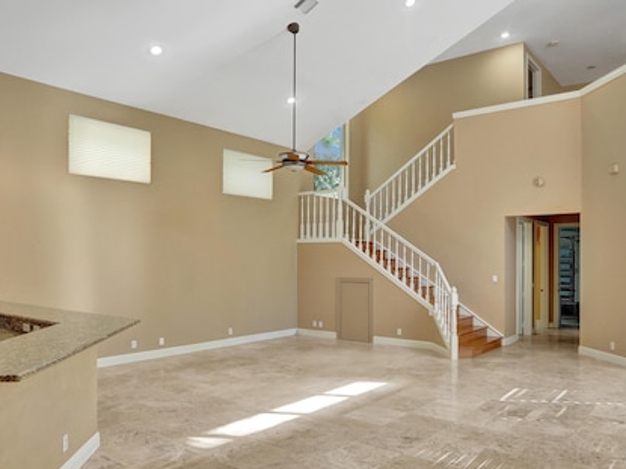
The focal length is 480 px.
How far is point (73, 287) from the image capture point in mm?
6983

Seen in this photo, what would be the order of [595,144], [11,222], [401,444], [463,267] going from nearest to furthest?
[401,444]
[11,222]
[595,144]
[463,267]

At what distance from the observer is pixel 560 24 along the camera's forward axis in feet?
29.6

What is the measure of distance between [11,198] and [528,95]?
952 cm

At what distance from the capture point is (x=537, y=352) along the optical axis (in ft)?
26.6

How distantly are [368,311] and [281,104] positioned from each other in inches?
164

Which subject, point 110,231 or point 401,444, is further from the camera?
point 110,231

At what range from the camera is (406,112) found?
11551mm

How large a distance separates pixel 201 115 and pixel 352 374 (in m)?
4.97

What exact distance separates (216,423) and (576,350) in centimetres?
654

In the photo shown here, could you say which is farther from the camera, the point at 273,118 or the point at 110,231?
the point at 273,118

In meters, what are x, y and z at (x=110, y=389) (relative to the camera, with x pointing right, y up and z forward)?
(-2.46, -1.91, 6.00)

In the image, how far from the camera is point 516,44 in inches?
387

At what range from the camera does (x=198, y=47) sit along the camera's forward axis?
6964 millimetres

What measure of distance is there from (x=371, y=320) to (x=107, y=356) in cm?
457

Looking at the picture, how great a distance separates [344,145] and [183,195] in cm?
502

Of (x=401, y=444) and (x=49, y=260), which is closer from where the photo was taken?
(x=401, y=444)

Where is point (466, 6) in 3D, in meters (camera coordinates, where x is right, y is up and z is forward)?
(2.47, 3.62, 7.82)

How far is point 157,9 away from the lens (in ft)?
19.8

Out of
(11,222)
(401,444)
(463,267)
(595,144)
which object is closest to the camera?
(401,444)

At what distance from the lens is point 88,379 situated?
3926 mm

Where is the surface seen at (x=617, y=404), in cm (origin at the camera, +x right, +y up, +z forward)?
(338, -189, 508)

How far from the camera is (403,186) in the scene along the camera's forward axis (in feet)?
35.1
